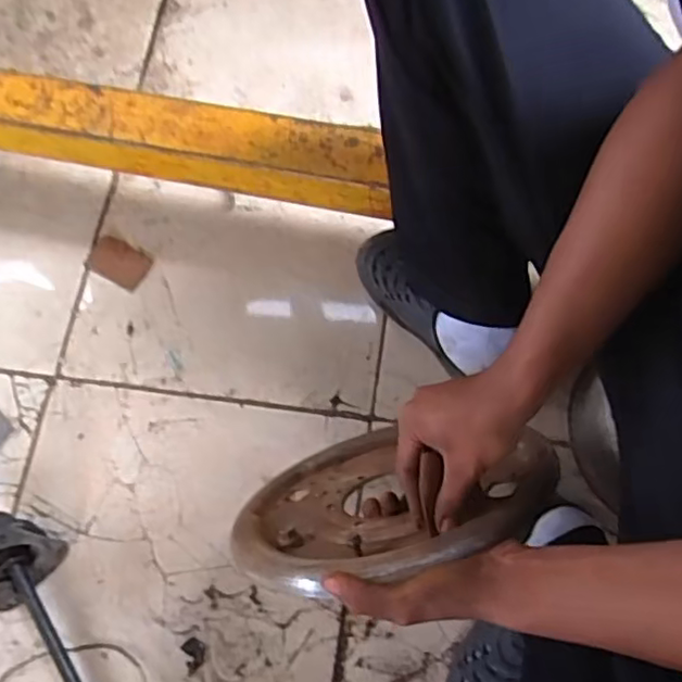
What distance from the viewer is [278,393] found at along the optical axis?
806 millimetres

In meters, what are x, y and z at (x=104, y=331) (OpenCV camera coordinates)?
(-0.297, -0.012, 0.850)

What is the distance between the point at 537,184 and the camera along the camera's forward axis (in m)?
0.56

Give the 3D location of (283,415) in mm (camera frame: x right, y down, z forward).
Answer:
(-67, 87, 795)

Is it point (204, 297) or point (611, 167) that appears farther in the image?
point (204, 297)

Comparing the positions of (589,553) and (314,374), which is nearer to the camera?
(589,553)

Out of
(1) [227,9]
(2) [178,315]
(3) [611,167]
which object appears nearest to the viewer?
(3) [611,167]

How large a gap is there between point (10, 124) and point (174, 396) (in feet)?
1.20

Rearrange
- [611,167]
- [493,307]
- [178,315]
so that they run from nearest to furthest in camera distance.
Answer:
[611,167] < [493,307] < [178,315]

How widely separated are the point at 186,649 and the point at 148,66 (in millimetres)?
773

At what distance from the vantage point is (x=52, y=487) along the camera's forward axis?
31.17 inches

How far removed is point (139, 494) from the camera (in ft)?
2.56

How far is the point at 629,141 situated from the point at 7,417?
2.409 feet

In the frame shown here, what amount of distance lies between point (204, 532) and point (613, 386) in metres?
0.47

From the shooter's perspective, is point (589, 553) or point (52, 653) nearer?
point (589, 553)

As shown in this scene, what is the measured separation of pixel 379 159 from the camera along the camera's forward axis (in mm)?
709

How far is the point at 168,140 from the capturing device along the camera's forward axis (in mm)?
742

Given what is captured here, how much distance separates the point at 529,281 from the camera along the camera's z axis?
0.61m

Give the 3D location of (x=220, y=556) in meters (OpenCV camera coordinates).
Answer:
(-0.133, 0.239, 0.751)

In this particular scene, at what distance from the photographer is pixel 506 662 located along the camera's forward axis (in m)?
0.63

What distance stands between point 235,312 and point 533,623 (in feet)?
1.72

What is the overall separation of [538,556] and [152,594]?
1.510 feet

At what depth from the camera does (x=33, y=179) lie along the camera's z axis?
0.93m
